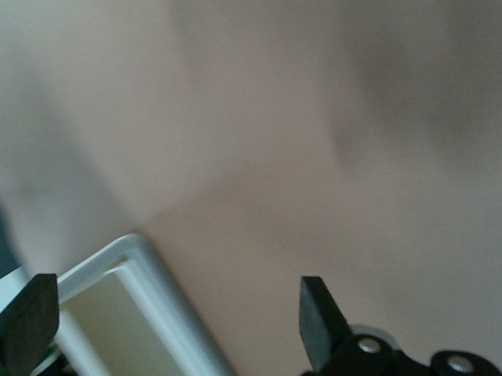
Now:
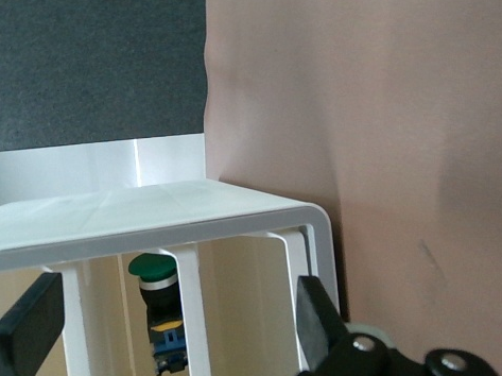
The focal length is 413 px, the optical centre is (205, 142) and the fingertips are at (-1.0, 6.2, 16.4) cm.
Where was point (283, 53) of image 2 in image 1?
[60, 153]
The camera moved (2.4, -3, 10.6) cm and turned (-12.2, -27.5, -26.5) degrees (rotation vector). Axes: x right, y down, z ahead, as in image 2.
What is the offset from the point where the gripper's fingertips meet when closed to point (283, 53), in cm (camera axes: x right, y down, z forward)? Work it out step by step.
In image 1: (60, 153)
Lens distortion: small
Corrected for the turn = (60, 153) rotated by (12.2, 27.5, 26.5) degrees = (288, 47)
Parallax in y = 47 - 53 = -6 px, too small to triangulate
Depth ≈ 31.2 cm
Right of the camera = (x - centre x) · depth / focal length = (283 - 205) · 31.2 / 413 = 5.9 cm
Down from the camera = (y - centre y) · depth / focal length = (53 - 142) · 31.2 / 413 = -6.7 cm
From the fingertips = (right, down, depth) - fingertips = (5.9, -6.7, 31.2) - (-1.0, 6.2, 16.4) = (6.9, -12.9, 14.8) cm
Would closing now pinch that exact spot? no
